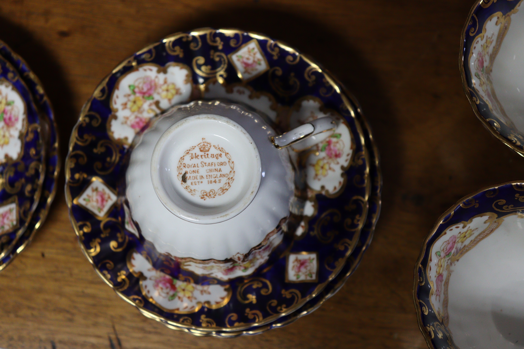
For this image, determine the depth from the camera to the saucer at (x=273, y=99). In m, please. 0.210 m
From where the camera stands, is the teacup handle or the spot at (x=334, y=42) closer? The teacup handle
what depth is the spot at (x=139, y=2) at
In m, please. 0.228 m
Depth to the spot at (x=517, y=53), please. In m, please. 0.186 m
